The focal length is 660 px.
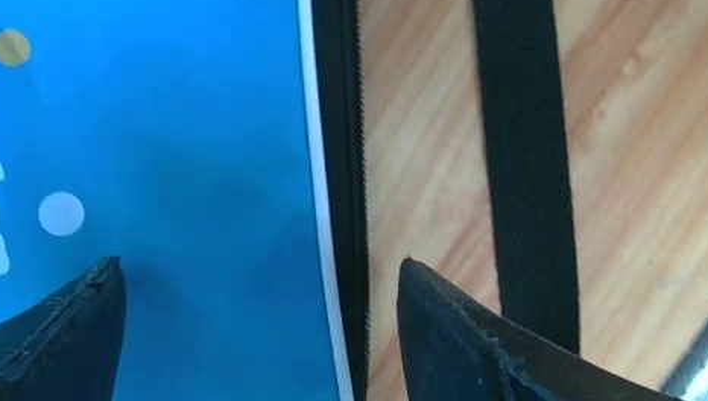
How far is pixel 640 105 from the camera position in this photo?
0.178m

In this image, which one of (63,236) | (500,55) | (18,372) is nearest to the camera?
(18,372)

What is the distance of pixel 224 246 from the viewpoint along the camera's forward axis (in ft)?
0.460

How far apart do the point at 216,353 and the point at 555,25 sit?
0.115 meters

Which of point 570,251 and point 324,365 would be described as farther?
point 570,251

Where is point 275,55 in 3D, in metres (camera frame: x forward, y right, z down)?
(0.140, -0.017, -0.031)

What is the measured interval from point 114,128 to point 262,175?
3.3 centimetres

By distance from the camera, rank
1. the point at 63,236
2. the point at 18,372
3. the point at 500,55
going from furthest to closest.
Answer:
the point at 500,55 > the point at 63,236 > the point at 18,372

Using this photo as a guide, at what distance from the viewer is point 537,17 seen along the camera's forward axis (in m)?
0.169

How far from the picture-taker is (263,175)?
141mm

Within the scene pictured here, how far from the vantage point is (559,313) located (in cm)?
17.4

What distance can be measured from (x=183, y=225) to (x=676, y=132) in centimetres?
12.8

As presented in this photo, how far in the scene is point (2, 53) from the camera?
0.423 ft

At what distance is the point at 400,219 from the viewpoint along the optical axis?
169 mm

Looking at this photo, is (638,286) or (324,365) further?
(638,286)

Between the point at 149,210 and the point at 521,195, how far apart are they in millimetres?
93

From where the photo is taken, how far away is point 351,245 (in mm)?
153

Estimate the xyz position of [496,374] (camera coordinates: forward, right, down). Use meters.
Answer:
(0.090, 0.018, 0.023)

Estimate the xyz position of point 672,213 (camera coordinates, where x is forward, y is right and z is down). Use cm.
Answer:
(18.2, 8.2, 0.3)

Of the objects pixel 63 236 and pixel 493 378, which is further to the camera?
pixel 63 236

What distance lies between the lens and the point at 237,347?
0.468 feet

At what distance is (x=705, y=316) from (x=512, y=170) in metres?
0.067

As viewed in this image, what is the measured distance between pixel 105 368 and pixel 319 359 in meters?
0.047
